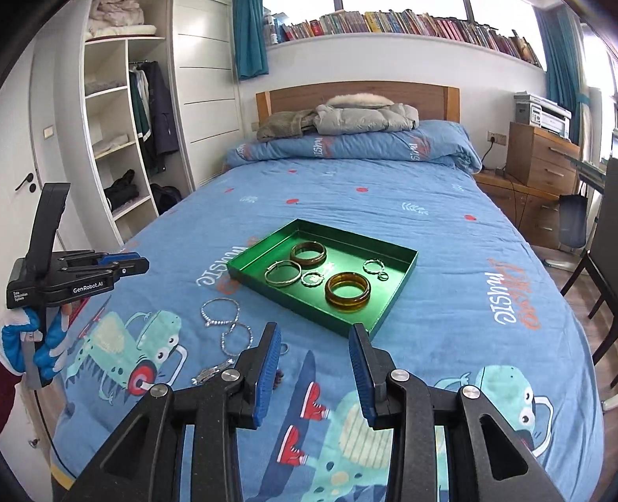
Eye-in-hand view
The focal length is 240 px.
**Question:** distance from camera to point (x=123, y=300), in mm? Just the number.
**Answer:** 449

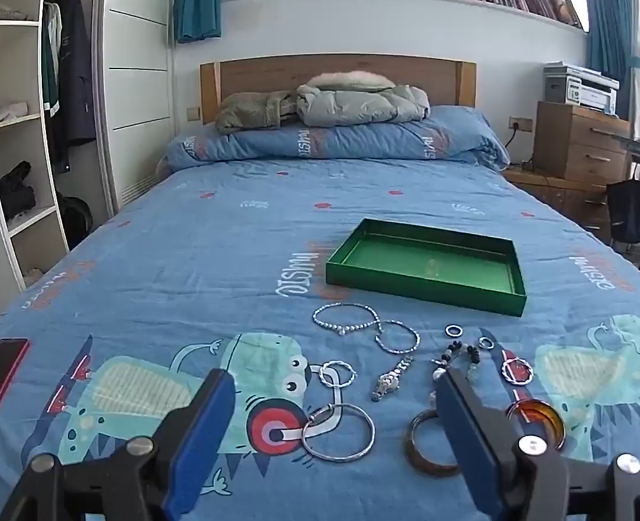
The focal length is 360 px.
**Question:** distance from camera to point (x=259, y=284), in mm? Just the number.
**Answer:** 557

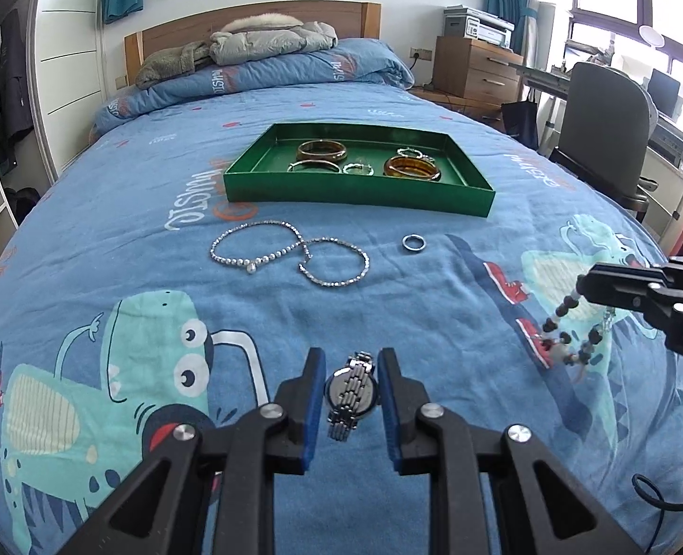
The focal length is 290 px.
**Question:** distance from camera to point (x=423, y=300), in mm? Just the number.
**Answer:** 214

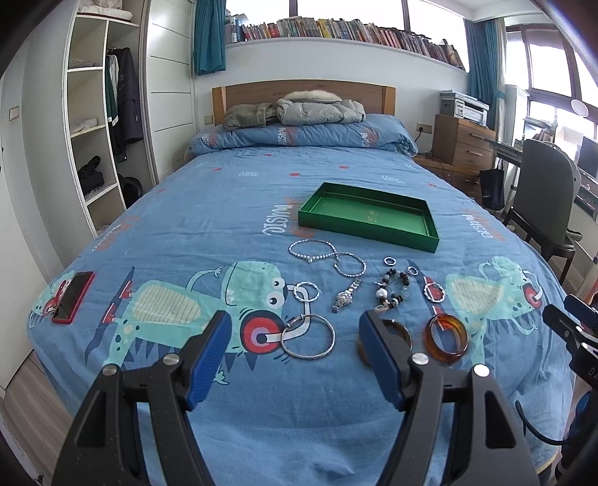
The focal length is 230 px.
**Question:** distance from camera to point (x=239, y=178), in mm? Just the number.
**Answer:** 805

